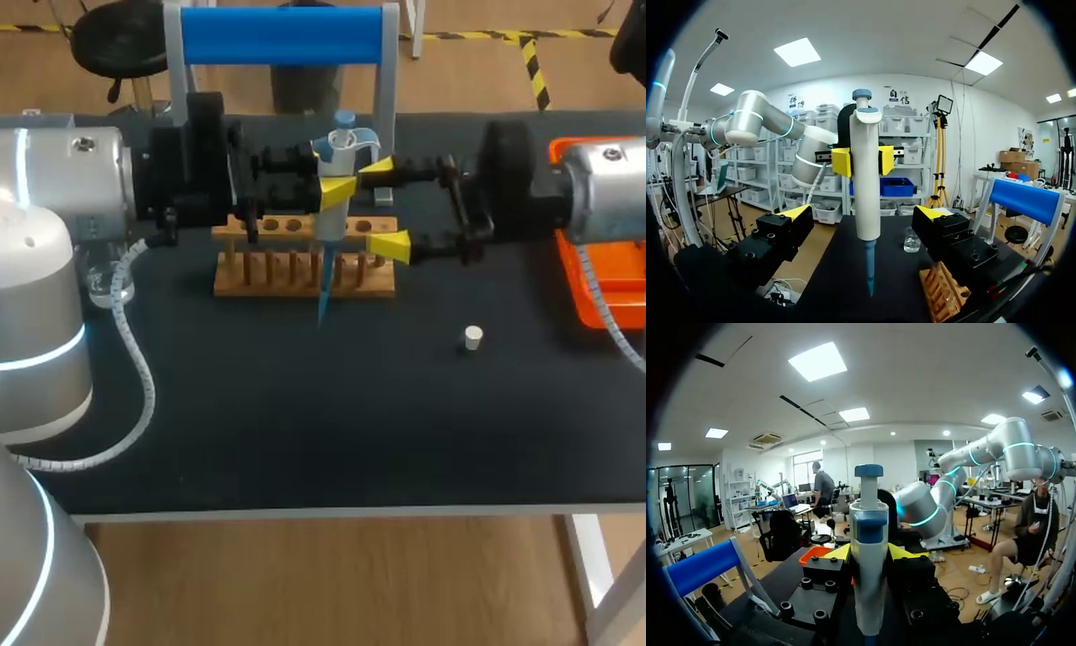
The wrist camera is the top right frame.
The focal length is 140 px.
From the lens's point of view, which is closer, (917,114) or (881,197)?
(881,197)

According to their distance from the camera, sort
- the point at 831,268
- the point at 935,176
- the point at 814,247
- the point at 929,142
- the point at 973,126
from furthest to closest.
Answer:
1. the point at 973,126
2. the point at 929,142
3. the point at 935,176
4. the point at 814,247
5. the point at 831,268

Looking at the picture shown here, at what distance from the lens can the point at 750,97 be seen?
327 millimetres

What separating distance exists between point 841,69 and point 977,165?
10.678ft

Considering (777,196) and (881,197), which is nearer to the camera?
(881,197)

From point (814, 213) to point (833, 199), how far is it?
0.393 m

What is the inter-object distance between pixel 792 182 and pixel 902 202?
181.7 centimetres

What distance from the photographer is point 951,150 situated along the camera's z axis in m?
2.245

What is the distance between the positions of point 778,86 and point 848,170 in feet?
11.436

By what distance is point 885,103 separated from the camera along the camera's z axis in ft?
7.700

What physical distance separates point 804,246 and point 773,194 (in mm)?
1336

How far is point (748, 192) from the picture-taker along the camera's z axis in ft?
7.148

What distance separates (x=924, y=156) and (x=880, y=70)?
172.6cm

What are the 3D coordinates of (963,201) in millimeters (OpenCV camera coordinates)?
(2024, 875, 2243)

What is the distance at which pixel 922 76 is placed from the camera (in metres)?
2.276

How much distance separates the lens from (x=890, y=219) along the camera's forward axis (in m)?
0.690

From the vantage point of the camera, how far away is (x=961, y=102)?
221.5 centimetres

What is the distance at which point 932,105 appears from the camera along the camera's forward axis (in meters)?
1.751

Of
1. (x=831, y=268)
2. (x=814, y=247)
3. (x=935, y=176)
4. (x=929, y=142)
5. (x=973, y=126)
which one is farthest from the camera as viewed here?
(x=973, y=126)

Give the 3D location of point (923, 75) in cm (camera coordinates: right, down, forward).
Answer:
(115.5, -159.4, 226.2)

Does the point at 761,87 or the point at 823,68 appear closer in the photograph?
the point at 823,68

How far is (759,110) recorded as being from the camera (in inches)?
14.54

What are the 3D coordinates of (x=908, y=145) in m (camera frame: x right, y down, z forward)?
(0.566, -0.159, 1.743)
